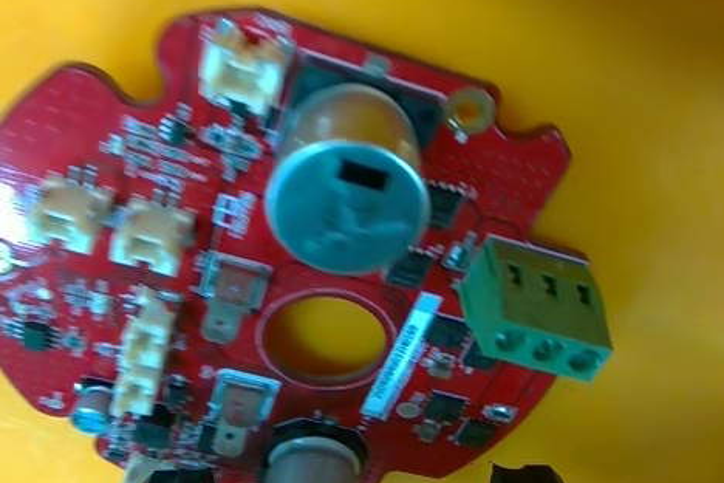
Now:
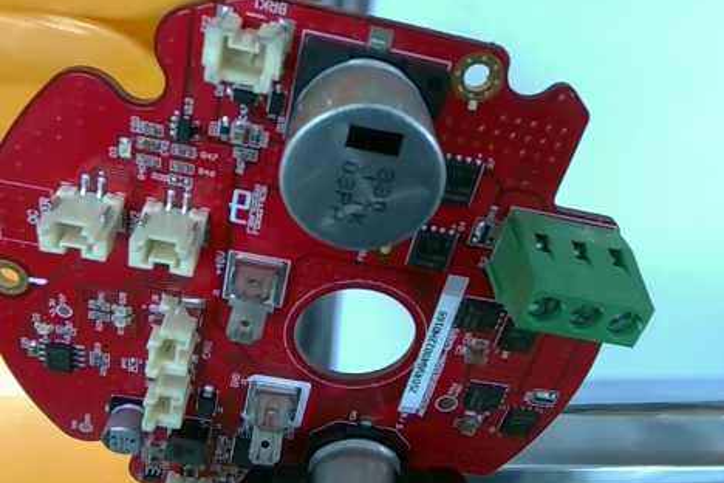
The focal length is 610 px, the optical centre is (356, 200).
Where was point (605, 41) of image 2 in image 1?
out of view
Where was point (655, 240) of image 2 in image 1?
out of view
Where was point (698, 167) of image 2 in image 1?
out of view
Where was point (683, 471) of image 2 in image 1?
out of view
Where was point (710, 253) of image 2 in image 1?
out of view
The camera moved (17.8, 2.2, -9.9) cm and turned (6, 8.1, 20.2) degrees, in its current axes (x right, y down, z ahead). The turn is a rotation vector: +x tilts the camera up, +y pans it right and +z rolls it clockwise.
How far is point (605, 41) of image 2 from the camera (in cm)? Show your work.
Same point in image 1: out of view, so can't triangulate
Depth ≈ 19.9 cm
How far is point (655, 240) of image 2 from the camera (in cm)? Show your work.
Same point in image 1: out of view, so can't triangulate
Depth ≈ 23.3 cm
